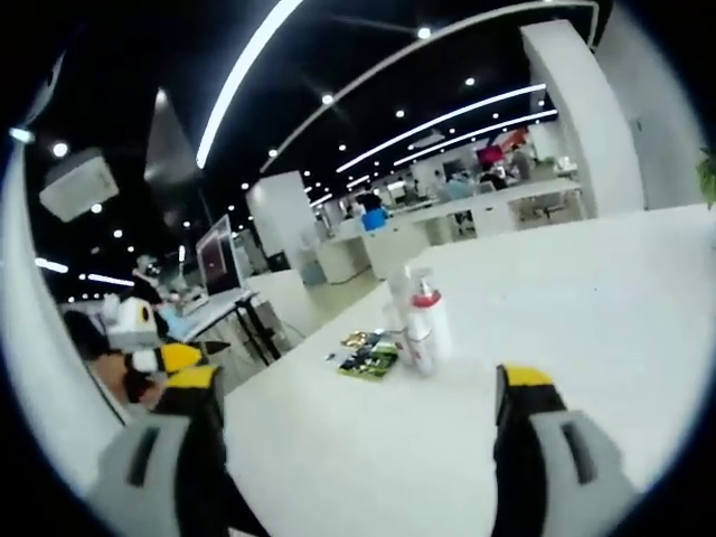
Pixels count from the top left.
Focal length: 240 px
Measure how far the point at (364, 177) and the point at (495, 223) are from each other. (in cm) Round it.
approx. 390 cm

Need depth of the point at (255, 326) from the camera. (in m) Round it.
approx. 0.85 m

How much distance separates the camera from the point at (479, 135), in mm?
approx. 4485 mm

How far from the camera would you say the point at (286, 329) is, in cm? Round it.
approx. 208 cm

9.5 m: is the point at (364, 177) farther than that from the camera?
no

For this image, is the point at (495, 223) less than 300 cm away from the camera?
yes

